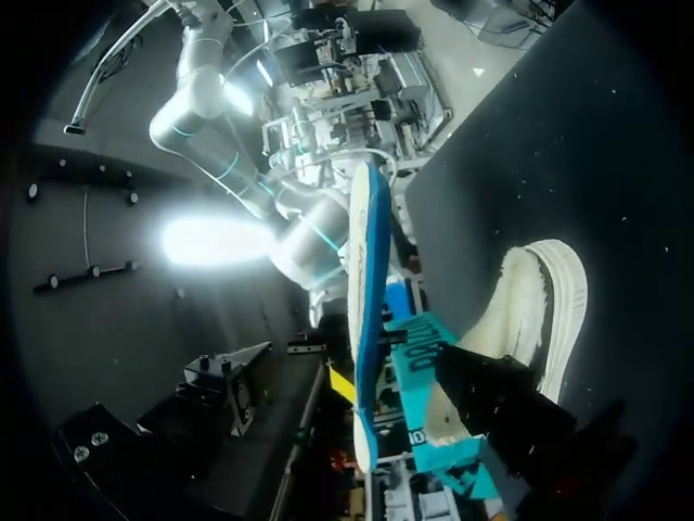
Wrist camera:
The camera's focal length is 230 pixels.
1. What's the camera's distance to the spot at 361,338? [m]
The distance from the camera to the spot at 361,338 comes out to 0.10 m.
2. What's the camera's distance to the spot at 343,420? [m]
The distance from the camera to the spot at 343,420 comes out to 3.66 m.
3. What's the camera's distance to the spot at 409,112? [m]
The distance from the camera to the spot at 409,112 comes out to 1.77 m.
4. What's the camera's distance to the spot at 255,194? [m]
The distance from the camera to the spot at 255,194 comes out to 0.61 m.
